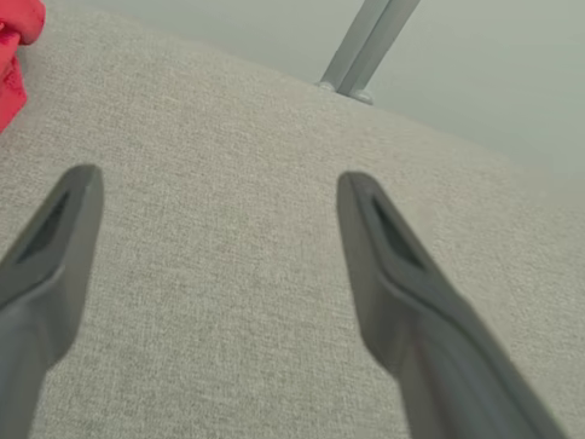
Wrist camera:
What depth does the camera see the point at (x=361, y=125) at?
17.2 inches
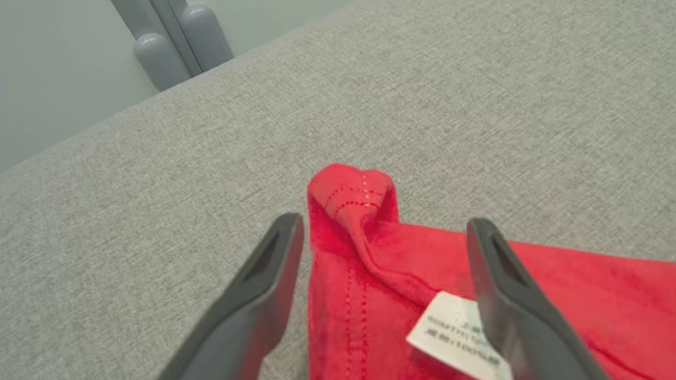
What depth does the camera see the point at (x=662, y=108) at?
6.5 inches
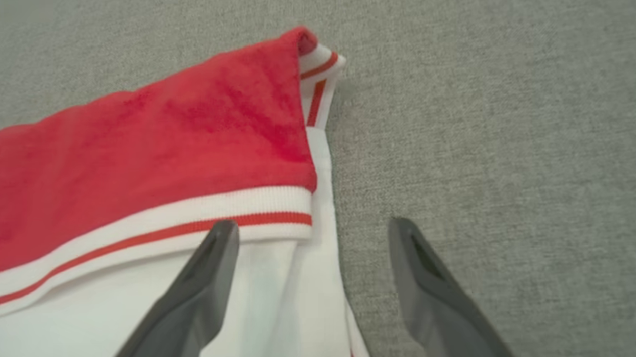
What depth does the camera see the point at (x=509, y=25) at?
5.9 inches
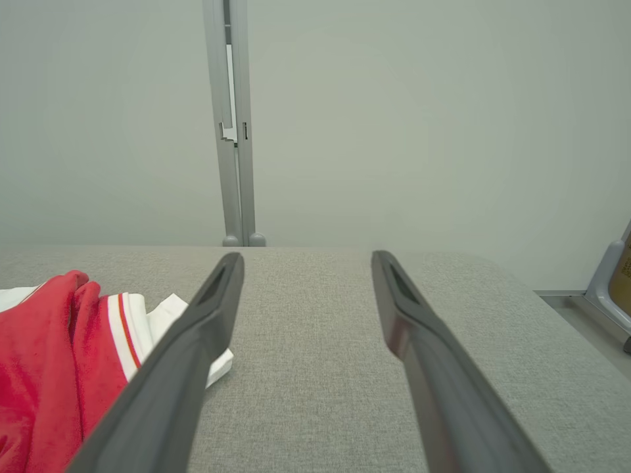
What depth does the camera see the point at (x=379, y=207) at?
28.1 inches
